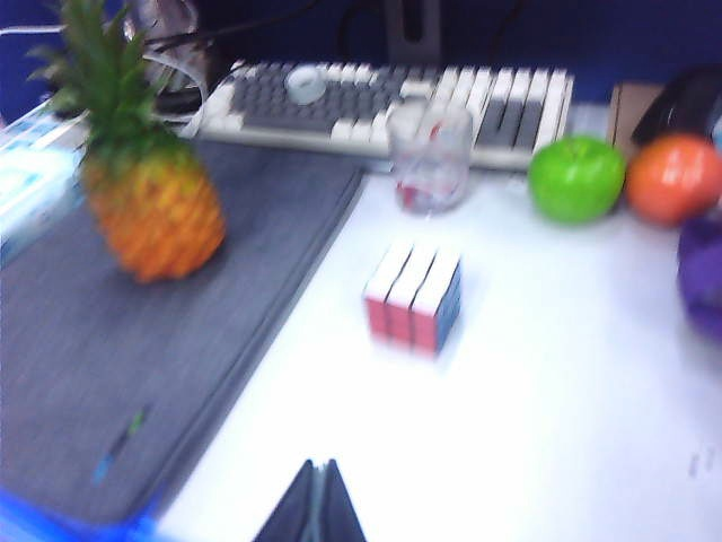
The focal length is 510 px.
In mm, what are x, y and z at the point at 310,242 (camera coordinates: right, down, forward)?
(-52, -25, 469)

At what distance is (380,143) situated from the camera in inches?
21.77

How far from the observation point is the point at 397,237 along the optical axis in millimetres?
492

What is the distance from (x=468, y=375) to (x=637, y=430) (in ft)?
0.37

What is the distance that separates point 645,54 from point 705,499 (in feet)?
1.54

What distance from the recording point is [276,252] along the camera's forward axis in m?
0.46

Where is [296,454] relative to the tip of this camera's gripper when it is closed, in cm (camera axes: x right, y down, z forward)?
(-3.9, 8.6, 24.8)

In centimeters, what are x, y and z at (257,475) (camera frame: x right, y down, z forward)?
(-7.2, 13.5, 33.6)

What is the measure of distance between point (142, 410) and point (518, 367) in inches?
10.47

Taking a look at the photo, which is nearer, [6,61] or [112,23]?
[112,23]

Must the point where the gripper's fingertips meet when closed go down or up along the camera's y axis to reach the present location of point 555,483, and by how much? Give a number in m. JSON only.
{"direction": "down", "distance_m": 0.092}

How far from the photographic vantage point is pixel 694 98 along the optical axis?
18.33 inches

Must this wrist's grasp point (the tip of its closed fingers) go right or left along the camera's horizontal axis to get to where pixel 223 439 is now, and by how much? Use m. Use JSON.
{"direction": "left", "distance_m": 0.091}

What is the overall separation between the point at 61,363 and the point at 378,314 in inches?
9.61

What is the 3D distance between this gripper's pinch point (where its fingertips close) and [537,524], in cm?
25.2

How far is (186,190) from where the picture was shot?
0.41 m

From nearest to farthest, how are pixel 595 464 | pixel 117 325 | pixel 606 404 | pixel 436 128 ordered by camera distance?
1. pixel 595 464
2. pixel 606 404
3. pixel 117 325
4. pixel 436 128

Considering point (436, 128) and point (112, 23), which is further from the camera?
point (436, 128)

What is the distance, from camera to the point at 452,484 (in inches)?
12.51

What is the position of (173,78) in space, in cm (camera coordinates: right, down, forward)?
(-25.7, -25.2, 68.2)

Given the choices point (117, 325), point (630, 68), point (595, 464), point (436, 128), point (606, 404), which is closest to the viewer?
point (595, 464)

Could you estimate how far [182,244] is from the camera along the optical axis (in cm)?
42.2

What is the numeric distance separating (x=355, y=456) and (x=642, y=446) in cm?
18.1

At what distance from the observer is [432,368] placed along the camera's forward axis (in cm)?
38.1

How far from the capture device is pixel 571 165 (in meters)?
0.43

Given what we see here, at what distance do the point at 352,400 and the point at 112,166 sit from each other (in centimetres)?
24.6

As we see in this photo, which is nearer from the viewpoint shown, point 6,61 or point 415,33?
point 415,33
